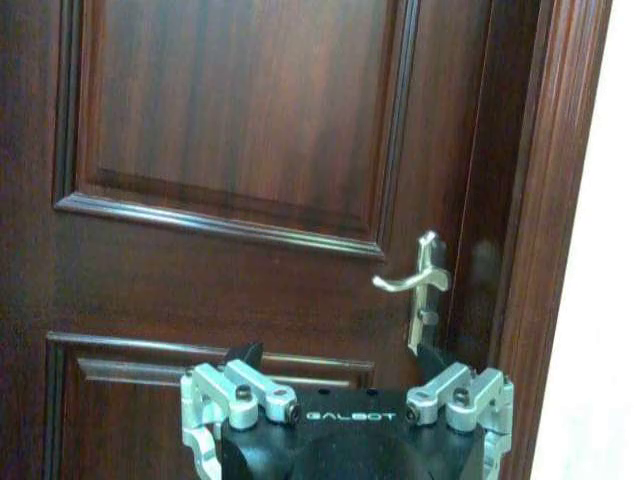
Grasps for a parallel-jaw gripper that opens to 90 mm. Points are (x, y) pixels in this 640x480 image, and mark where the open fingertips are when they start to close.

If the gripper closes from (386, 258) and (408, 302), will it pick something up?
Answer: Yes

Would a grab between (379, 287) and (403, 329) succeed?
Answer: No

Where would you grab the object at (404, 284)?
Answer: [[404, 292], [406, 261]]

